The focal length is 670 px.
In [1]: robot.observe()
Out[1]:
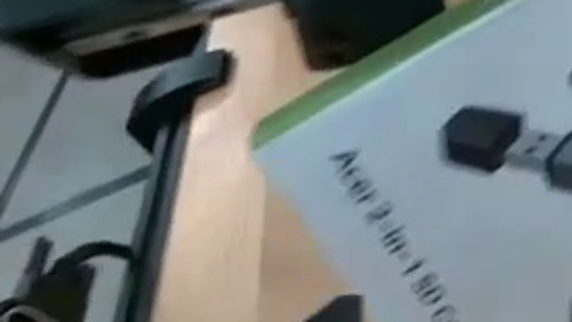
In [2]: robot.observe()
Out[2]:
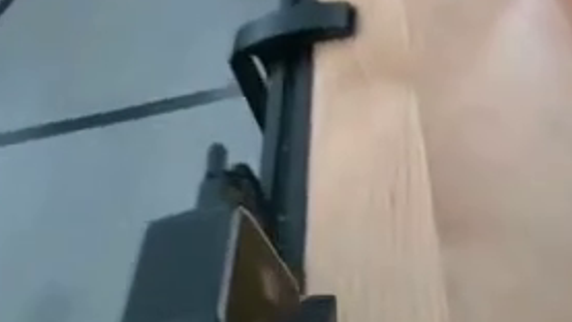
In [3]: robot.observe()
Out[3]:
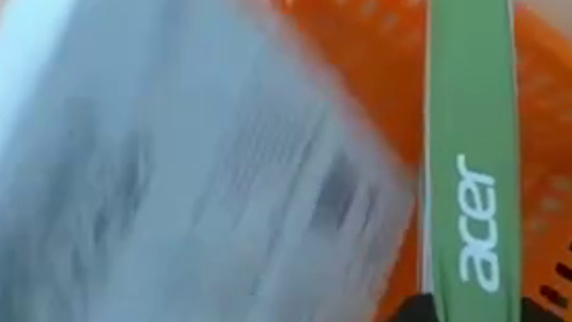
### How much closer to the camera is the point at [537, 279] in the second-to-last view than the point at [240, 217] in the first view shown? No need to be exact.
7 cm

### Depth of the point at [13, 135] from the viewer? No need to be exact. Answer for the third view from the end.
269 cm

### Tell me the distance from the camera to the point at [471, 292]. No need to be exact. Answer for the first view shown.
13 cm

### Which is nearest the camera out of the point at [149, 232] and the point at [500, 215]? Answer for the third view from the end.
The point at [500, 215]

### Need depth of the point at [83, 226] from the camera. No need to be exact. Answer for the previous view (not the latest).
163 cm

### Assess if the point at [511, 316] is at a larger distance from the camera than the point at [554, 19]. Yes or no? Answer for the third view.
No

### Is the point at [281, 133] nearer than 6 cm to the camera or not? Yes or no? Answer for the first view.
No

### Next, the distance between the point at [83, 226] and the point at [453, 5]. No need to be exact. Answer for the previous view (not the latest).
143 cm

